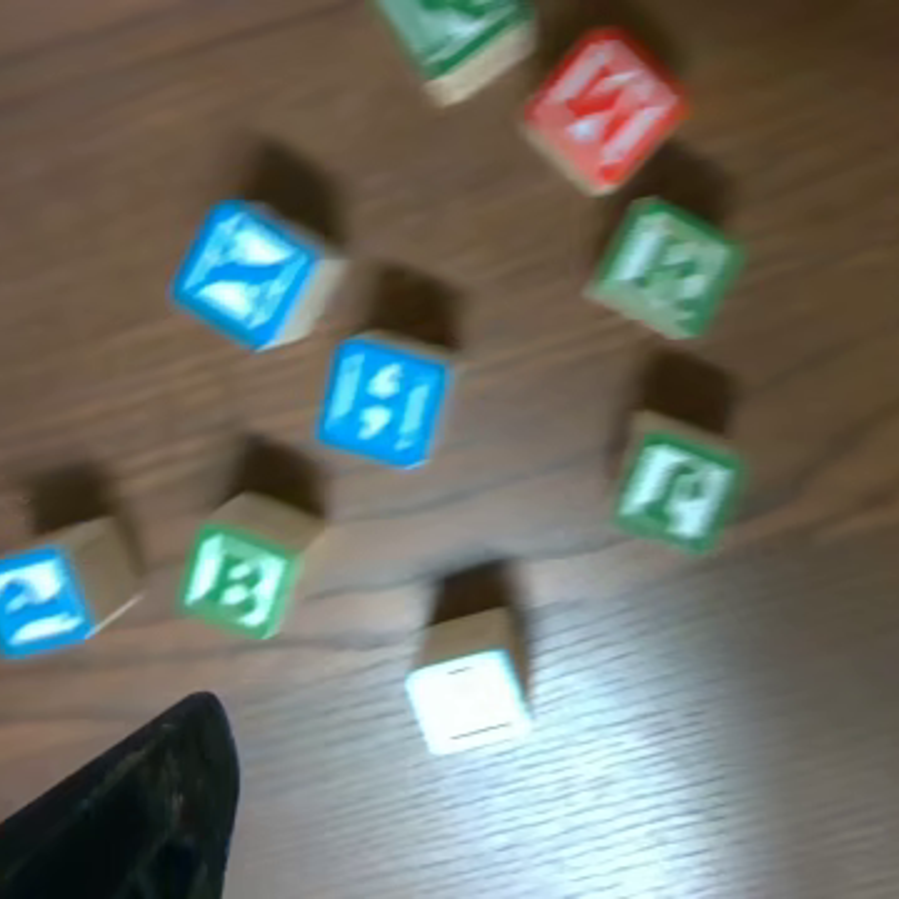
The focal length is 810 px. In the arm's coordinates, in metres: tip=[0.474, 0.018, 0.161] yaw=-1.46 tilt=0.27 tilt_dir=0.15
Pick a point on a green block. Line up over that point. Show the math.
Green block: at (673, 263)
Going straight down, the gripper lands at: (564, 470)
Offset right in the picture ~ 0.028 m
Offset up in the picture ~ 0.064 m
Picture right, in the arm's axes = (cos(yaw), sin(yaw)) = (cos(-1.46), sin(-1.46)) = (0.111, -0.994)
Picture up, in the arm's axes = (-sin(yaw), cos(yaw)) = (0.994, 0.111)
Move = offset right * picture right + offset up * picture up = 0.028 * (0.111, -0.994) + 0.064 * (0.994, 0.111) = (0.067, -0.021) m
New position = tip + move = (0.474, 0.018) + (0.067, -0.021) = (0.541, -0.003) m
Length of the move = sqrt(0.067**2 + (-0.021)**2) = 0.070 m
Lined up already (within 0.02 m)? 0.070 >= 0.02, so no
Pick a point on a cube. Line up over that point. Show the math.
Cube: at (51, 590)
Going straight down, the gripper lands at: (564, 470)
Offset right in the picture ~ -0.152 m
Offset up in the picture ~ -0.031 m
Picture right, in the arm's axes = (cos(yaw), sin(yaw)) = (cos(-1.46), sin(-1.46)) = (0.111, -0.994)
Picture up, in the arm's axes = (-sin(yaw), cos(yaw)) = (0.994, 0.111)
Move = offset right * picture right + offset up * picture up = -0.152 * (0.111, -0.994) + (-0.031) * (0.994, 0.111) = (-0.048, 0.148) m
New position = tip + move = (0.474, 0.018) + (-0.048, 0.148) = (0.426, 0.166) m
Length of the move = sqrt((-0.048)**2 + 0.148**2) = 0.156 m
Lined up already (within 0.02 m)? 0.156 >= 0.02, so no
